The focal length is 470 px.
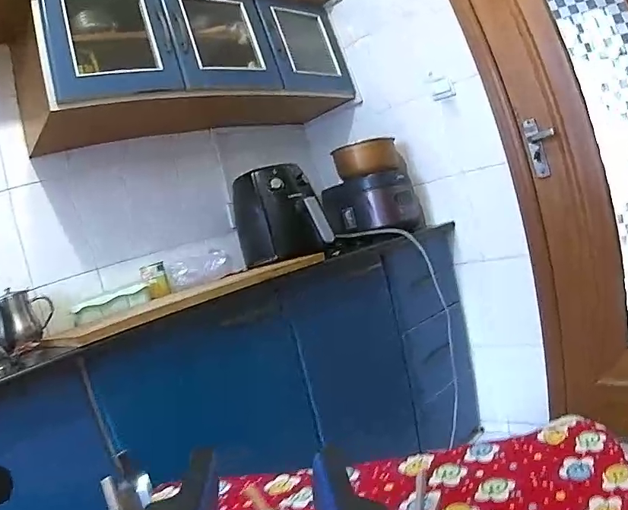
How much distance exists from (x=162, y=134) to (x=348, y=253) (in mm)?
766

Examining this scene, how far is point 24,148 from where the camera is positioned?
1.149 meters

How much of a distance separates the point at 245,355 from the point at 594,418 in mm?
1184

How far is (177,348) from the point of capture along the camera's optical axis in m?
0.838

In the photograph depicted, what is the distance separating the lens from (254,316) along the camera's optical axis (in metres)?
0.977

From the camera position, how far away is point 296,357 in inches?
41.05

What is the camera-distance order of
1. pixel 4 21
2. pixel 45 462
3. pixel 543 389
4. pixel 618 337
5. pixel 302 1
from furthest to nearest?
1. pixel 302 1
2. pixel 543 389
3. pixel 618 337
4. pixel 4 21
5. pixel 45 462

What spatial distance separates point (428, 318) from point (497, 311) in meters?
0.282

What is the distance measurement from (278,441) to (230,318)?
0.300 meters

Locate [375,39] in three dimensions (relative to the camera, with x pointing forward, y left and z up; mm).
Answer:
(1608, -241, 811)

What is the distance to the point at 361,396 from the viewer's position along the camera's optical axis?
1176 millimetres

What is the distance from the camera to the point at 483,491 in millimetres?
381

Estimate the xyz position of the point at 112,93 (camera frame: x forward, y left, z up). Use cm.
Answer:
(104.2, 48.3, 42.5)

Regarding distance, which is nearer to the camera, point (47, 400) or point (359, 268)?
point (47, 400)

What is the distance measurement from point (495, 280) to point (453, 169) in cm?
39.8

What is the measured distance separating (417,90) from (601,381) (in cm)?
113.6

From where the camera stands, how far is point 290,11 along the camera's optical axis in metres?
1.546

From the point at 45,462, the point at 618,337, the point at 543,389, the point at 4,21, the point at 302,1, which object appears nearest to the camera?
the point at 45,462

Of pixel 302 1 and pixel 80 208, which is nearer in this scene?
pixel 80 208

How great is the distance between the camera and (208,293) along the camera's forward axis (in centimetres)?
87.7

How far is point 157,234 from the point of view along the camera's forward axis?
4.581 ft

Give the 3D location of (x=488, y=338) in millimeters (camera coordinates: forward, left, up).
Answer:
(1552, -621, -273)

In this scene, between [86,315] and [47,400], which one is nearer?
[47,400]
